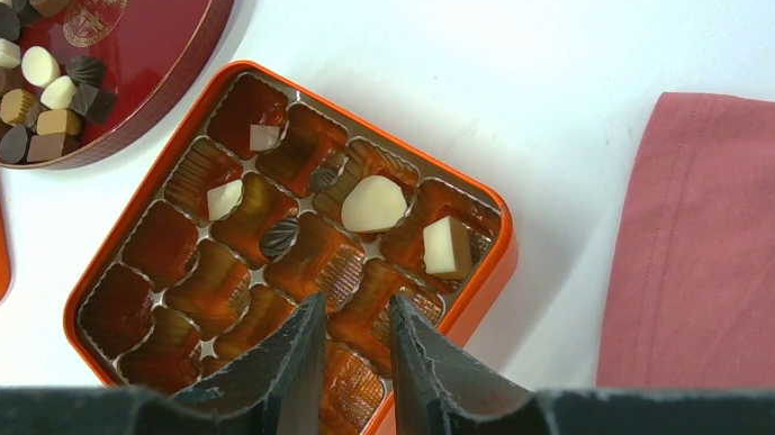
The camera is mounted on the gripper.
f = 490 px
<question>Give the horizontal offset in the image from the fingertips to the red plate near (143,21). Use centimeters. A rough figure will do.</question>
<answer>17 left</answer>
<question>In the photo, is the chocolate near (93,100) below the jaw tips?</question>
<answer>no</answer>
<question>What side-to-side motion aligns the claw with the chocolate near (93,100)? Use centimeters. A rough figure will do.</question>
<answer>20 left</answer>
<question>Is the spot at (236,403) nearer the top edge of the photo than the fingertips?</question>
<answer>no</answer>
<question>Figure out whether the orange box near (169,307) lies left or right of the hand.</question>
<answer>left</answer>
